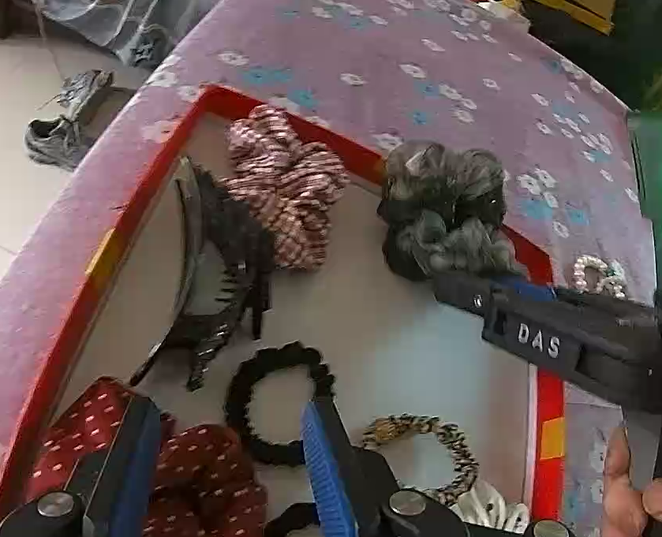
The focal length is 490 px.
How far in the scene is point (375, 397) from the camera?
23.9 cm

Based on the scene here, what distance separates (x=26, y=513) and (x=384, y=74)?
43.7cm

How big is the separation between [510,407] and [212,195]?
21.4cm

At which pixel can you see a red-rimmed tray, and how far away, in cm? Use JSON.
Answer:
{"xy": [95, 264], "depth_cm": 18.2}

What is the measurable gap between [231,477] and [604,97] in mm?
804

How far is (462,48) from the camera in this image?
54.1 centimetres

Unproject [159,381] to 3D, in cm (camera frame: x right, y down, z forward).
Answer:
(-7.2, 4.8, 19.3)

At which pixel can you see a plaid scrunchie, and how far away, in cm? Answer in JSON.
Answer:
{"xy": [285, 201], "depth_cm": 23.8}

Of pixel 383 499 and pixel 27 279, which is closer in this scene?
pixel 383 499

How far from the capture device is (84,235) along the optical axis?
22.4 centimetres

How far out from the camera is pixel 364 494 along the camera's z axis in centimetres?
8.4

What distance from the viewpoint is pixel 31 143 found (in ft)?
3.403

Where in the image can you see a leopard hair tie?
(423, 453)

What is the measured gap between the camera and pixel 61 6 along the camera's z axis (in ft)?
3.574

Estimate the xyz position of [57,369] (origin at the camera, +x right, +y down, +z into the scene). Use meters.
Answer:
(-0.106, 0.040, 0.165)

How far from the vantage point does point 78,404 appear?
15.9cm

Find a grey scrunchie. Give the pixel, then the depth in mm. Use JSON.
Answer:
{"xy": [446, 217], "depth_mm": 270}

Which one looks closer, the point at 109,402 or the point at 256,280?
the point at 109,402

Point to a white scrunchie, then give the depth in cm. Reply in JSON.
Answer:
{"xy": [490, 509], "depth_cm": 21.1}

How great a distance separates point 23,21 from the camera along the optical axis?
4.055 ft

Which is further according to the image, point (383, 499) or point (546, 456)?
point (546, 456)

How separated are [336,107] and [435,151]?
0.111 meters

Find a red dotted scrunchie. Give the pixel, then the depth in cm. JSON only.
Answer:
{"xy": [190, 509], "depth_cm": 15.1}
